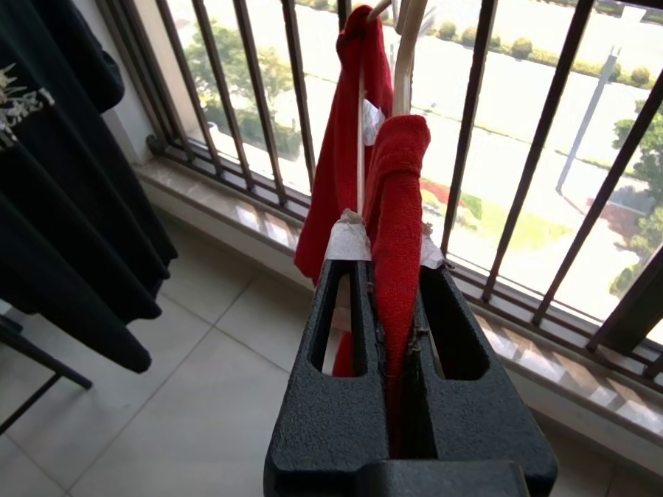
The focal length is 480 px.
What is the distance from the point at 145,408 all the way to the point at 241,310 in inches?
16.38

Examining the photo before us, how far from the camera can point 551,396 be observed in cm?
114.8

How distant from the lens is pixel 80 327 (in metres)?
0.81

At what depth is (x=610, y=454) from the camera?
1214 mm

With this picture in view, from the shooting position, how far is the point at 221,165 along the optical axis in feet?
5.17

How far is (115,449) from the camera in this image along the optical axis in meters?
1.39

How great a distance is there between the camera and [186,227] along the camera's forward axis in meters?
1.86

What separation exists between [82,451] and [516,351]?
4.156 feet

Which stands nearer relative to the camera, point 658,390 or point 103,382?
point 658,390

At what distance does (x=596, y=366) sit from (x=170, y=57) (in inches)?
55.75

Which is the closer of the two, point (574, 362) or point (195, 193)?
point (574, 362)

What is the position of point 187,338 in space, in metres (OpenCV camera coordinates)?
(-0.475, 0.297, 1.575)

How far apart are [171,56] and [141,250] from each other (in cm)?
72.9

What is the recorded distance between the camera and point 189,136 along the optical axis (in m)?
1.61

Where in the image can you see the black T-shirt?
(4,152)

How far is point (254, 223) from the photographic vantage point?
1491 mm

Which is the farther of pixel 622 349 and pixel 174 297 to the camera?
pixel 174 297

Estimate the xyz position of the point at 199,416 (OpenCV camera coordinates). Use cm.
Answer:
(-39.2, 50.2, 141.1)
